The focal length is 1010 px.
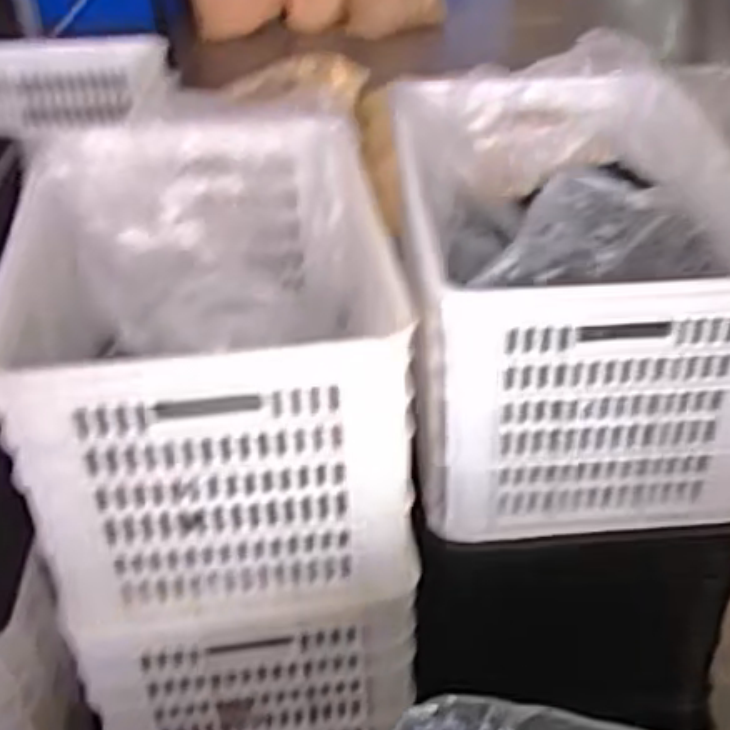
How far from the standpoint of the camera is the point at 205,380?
2.757ft

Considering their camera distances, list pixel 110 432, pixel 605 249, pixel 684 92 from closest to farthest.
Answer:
pixel 110 432
pixel 605 249
pixel 684 92

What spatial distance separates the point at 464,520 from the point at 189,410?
0.336 meters

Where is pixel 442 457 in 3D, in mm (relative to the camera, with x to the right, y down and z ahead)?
(77, 92, 994)

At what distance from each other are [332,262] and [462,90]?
0.275 metres

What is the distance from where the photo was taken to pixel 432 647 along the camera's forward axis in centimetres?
108.2

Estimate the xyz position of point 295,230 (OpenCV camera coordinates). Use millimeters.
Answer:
(-83, -165, 1300)

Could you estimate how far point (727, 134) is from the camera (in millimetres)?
1167

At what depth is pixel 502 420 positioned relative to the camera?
3.219ft

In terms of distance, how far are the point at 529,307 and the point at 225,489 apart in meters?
0.316

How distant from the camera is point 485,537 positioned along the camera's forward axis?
1053mm

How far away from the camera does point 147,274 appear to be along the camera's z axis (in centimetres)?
115.1

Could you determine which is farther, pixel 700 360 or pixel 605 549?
pixel 605 549

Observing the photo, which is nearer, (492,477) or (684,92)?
(492,477)

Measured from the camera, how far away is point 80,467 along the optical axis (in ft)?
2.889

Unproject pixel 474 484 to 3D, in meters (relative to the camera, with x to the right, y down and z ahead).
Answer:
(0.112, 0.122, 1.020)

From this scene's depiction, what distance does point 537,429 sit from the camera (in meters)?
0.984

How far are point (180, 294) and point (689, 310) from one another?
0.560 metres

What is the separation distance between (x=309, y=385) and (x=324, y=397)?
0.058ft

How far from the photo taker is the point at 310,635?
1.014m

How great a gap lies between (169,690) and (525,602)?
38.8 cm

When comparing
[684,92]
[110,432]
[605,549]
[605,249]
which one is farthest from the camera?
[684,92]
